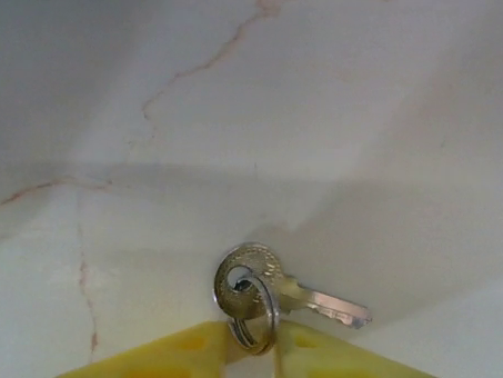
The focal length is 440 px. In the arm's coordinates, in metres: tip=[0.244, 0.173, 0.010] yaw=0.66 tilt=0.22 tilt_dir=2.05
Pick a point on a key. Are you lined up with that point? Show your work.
Key: pixel (281, 291)
Where the gripper would land: (249, 340)
Error right in the picture ≈ 0.006 m
Error up in the picture ≈ 0.012 m
Picture right, in the arm's axes = (cos(yaw), sin(yaw)) = (cos(0.66), sin(0.66)) = (0.790, 0.613)
Picture up, in the arm's axes = (-sin(yaw), cos(yaw)) = (-0.613, 0.790)
Move = error right · picture right + error up · picture up = 0.006 · (0.790, 0.613) + 0.012 · (-0.613, 0.790) = (-0.003, 0.013) m
New position = tip + move = (0.244, 0.173) + (-0.003, 0.013) = (0.241, 0.186) m
Length of the move = √((-0.003)² + 0.013²) = 0.013 m
Lined up (within 0.02 m)? 0.013 < 0.02, so yes
